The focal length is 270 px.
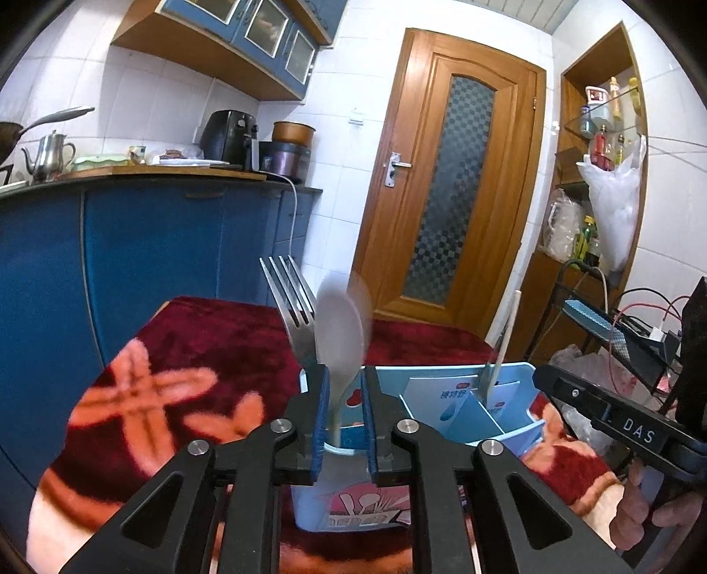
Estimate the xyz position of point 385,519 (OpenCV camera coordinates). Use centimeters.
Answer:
(2.4, 13.8, 13.2)

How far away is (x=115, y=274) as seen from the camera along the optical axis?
0.430m

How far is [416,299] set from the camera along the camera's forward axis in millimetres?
1457

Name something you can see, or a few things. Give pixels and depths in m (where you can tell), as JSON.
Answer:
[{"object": "red patterned cloth", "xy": [199, 353], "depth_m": 0.270}, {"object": "white spoon", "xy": [339, 327], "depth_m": 0.118}, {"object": "light blue divided utensil holder", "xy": [446, 398], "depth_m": 0.178}, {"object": "steel fork", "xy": [292, 305], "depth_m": 0.135}, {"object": "wooden door", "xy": [446, 199], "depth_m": 1.245}, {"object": "chopstick", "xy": [504, 340]}]

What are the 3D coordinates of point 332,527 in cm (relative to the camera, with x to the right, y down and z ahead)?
(-1.0, 14.7, 13.2)

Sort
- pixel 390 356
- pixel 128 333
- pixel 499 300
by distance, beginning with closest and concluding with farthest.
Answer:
pixel 390 356 → pixel 128 333 → pixel 499 300

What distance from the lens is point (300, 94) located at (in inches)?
46.81

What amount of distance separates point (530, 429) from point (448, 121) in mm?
1446

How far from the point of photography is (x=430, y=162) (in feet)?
3.870

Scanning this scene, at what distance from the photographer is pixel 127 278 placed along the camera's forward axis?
0.469m

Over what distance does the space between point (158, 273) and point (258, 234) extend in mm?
493

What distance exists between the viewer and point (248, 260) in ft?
3.267

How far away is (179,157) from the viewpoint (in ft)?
2.290

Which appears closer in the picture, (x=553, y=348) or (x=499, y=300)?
(x=553, y=348)

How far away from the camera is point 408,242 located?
1343mm

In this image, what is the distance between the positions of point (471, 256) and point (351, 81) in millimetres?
1192

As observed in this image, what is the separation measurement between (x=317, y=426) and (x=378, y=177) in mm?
1381

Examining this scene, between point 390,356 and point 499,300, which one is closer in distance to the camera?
point 390,356
